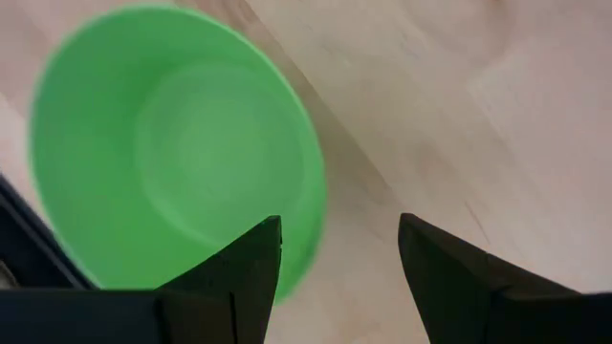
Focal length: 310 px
Prompt: How far do the fingertips need to slide left or right to match up with the green bowl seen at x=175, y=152?
Response: 3.0 inches left

Prompt: Say the depth of the green bowl.
Response: 6.0 inches

